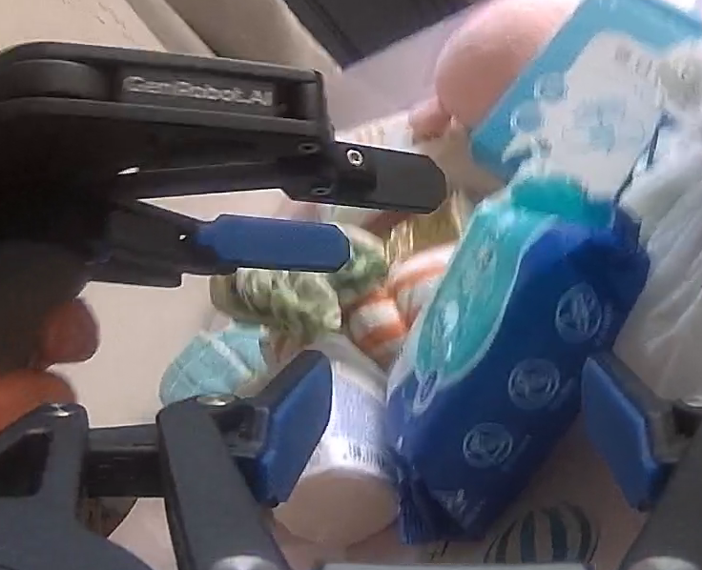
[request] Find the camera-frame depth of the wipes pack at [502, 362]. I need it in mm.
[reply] 196
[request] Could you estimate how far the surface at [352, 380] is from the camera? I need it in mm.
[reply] 283
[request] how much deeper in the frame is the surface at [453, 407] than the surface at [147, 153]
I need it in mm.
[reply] 49
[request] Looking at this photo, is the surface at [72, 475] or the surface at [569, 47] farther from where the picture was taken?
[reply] surface at [569, 47]
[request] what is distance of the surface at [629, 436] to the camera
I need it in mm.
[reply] 95
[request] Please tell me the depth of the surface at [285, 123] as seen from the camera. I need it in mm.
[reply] 161
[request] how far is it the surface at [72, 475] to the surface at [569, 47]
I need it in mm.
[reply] 303
